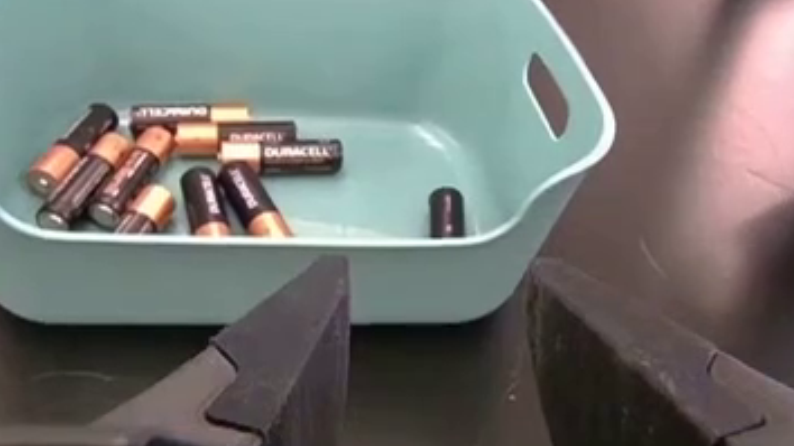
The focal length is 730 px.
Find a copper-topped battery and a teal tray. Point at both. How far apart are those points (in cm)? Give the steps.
Copper-topped battery: at (93, 126), depth ≈ 31.8 cm
Teal tray: at (373, 45), depth ≈ 33.4 cm
Difference across the image ≈ 12.8 cm
Depth difference = 33.4 - 31.8 = 1.6 cm
Straight-line distance = √(difference across the image² + depth difference²) = √(12.8² + 1.6²) = 12.9 cm
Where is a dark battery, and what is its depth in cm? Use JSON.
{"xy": [153, 149], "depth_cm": 31.1}
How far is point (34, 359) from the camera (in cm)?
25.2
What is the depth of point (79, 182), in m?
0.292
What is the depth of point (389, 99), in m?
0.352
